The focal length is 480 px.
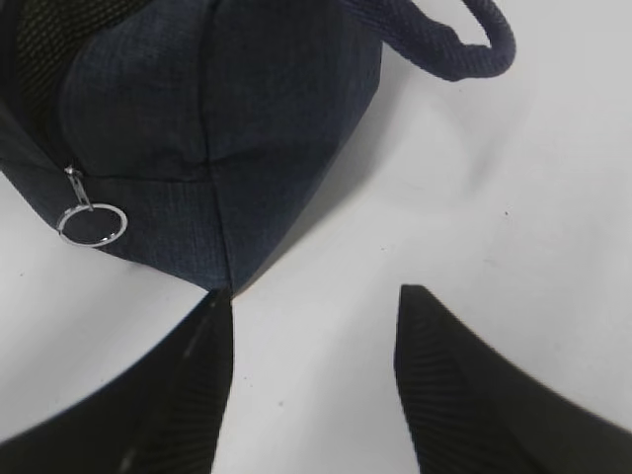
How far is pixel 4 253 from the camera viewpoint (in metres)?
0.310

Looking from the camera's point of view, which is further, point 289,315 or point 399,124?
point 399,124

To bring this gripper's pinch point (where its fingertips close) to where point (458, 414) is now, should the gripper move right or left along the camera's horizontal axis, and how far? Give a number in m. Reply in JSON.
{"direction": "right", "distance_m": 0.024}

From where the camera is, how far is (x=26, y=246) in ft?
1.026

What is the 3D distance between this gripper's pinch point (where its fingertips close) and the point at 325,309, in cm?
15.4

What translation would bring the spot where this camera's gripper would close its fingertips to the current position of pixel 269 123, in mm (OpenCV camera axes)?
(-20, -66, 86)

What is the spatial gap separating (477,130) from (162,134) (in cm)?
23.8

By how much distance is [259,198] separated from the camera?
24.1 centimetres

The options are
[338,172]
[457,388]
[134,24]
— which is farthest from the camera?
[338,172]

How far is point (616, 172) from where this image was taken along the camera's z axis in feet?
1.047

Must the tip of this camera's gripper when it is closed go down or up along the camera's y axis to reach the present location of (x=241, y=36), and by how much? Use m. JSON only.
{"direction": "up", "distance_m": 0.090}

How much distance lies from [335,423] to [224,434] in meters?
0.054

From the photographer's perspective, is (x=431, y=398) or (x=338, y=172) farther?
(x=338, y=172)

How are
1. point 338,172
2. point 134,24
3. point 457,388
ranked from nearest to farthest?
point 457,388 < point 134,24 < point 338,172

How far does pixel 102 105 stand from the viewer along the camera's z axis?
0.579 feet

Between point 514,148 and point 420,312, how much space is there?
27.0cm

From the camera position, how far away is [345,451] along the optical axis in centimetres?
23.1

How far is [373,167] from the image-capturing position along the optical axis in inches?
13.12

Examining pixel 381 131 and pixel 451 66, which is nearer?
pixel 451 66

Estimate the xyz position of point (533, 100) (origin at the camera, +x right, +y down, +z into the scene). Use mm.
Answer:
(161, -89, 364)

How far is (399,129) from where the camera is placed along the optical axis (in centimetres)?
35.3

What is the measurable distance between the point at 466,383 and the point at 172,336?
54 mm

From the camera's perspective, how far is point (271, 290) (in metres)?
0.282

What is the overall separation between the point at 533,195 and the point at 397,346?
9.18 inches

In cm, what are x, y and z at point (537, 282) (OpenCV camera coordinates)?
(12.4, 3.6, 27.6)

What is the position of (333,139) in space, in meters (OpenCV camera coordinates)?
(0.008, -0.041, 0.247)

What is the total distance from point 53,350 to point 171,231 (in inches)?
4.01
